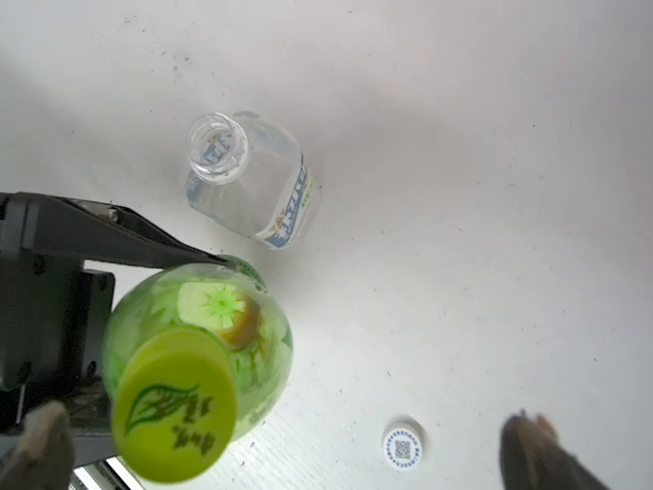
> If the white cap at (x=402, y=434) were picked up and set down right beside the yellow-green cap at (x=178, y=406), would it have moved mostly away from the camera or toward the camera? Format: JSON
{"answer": "toward the camera"}
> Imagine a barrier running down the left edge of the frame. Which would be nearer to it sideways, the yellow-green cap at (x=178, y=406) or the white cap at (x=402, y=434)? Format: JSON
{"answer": "the yellow-green cap"}
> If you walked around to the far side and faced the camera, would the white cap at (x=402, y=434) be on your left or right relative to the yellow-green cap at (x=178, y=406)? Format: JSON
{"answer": "left"}
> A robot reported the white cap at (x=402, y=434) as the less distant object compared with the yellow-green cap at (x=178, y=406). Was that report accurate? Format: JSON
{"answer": "no"}
